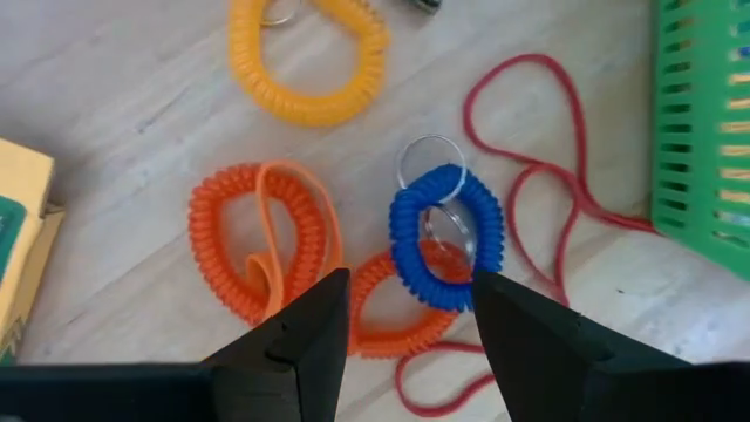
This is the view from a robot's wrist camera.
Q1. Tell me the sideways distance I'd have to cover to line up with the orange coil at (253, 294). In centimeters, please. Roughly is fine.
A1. 5cm left.

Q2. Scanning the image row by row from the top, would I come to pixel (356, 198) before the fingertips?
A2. Yes.

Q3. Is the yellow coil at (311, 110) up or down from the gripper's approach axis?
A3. It's up.

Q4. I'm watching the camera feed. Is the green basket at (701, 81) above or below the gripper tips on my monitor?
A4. The green basket at (701, 81) appears above the gripper tips in the image.

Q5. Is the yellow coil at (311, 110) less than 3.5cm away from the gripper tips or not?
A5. no

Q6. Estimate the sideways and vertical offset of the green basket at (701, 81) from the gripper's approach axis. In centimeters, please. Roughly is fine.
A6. Shift 10cm right and 5cm up.

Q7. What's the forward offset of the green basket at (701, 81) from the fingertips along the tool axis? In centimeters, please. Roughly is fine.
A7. 3cm more.

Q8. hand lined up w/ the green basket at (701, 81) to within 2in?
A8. no

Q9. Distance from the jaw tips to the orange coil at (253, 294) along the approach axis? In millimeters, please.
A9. It's 16mm.

